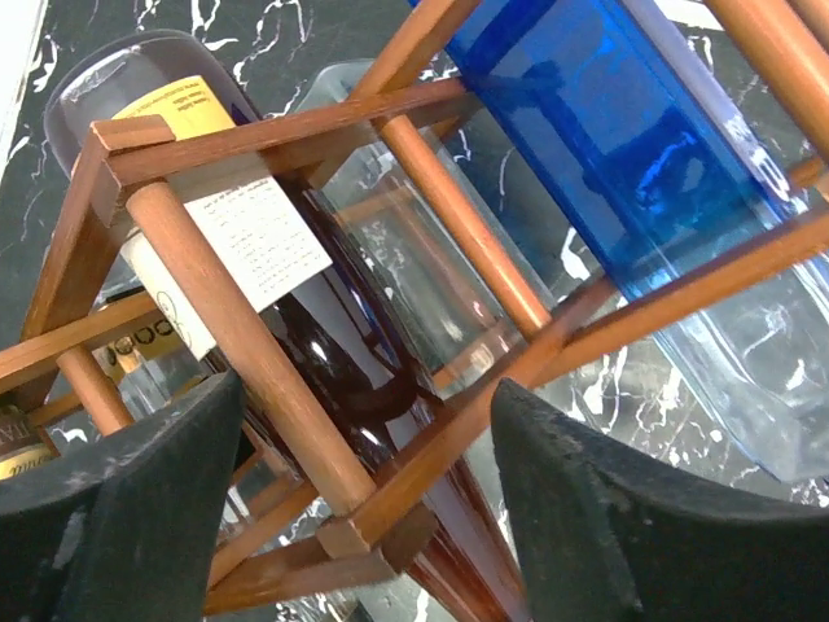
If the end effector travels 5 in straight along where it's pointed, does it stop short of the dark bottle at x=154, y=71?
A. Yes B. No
B. No
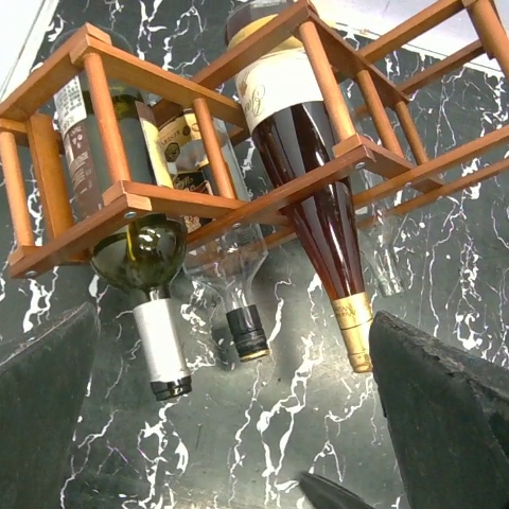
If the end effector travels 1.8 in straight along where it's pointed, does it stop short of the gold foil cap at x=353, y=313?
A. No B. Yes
B. Yes
